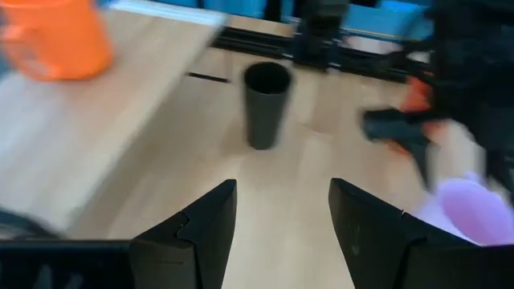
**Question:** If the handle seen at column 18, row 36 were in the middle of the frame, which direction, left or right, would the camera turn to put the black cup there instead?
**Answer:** right

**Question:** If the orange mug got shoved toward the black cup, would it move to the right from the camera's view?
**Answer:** yes

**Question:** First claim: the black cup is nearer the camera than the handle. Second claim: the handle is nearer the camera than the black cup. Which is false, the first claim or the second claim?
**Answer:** the first claim

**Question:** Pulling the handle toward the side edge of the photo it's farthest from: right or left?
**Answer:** right

